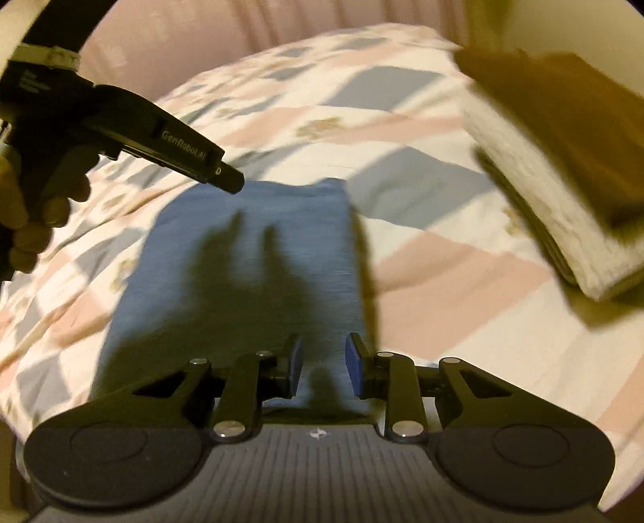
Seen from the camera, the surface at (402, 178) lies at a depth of 32 cm.
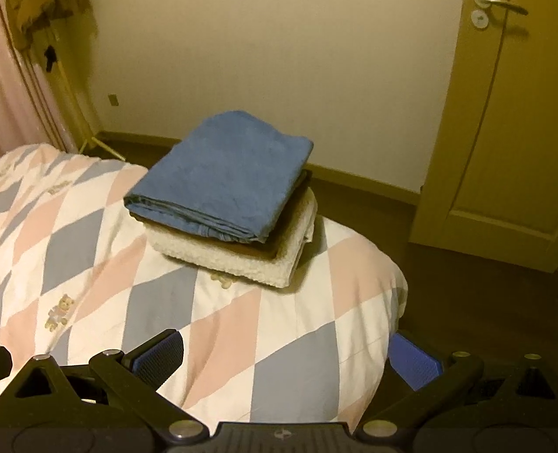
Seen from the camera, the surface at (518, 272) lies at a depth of 113 cm.
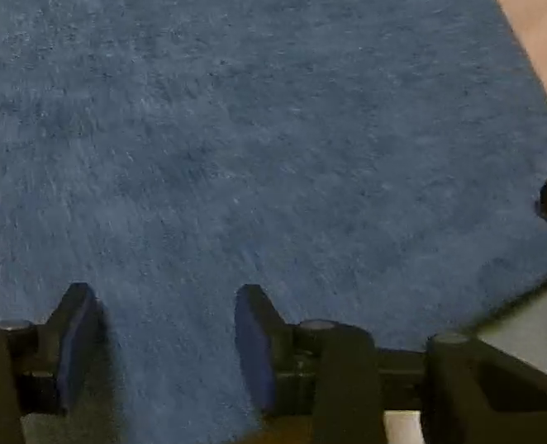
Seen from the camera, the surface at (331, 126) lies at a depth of 21 cm.
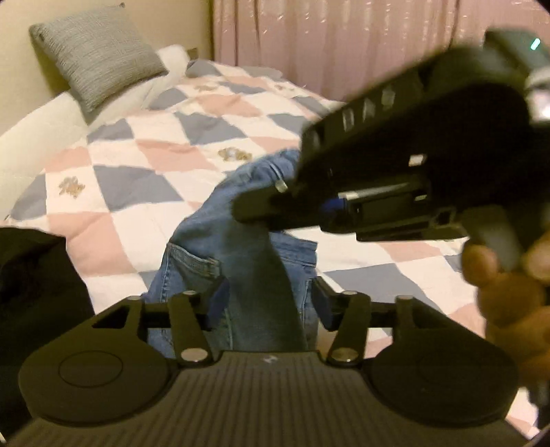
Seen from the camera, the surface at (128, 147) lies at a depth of 51 cm.
